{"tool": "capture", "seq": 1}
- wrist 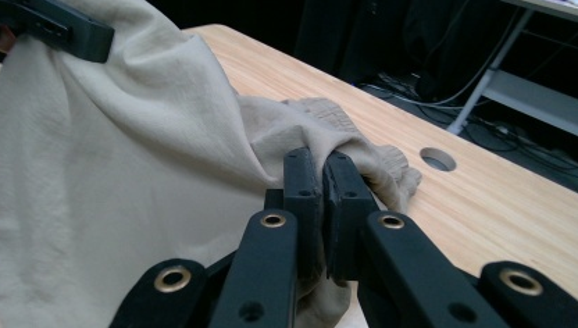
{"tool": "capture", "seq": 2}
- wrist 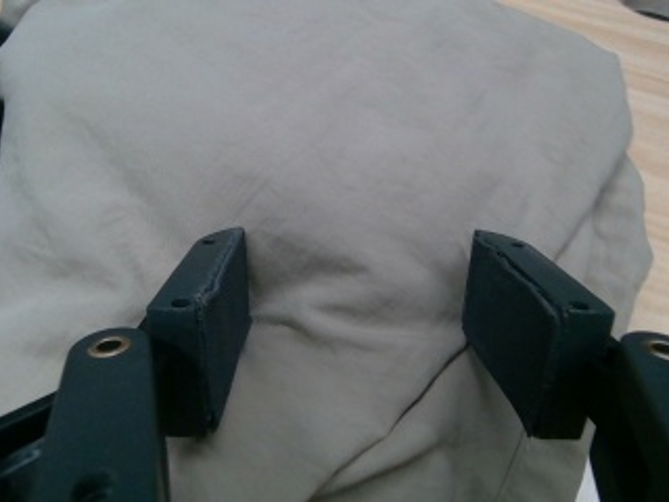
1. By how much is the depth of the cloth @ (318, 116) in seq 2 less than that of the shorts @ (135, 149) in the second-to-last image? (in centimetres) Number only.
2.8
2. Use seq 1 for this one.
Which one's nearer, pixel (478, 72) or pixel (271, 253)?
pixel (271, 253)
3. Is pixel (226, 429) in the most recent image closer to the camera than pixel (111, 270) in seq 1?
Yes.
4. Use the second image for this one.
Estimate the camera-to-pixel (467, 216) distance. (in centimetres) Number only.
12.2
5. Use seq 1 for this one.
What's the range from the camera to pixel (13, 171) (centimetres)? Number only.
16.6
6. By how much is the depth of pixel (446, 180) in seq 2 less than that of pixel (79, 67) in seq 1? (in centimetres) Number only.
4.5
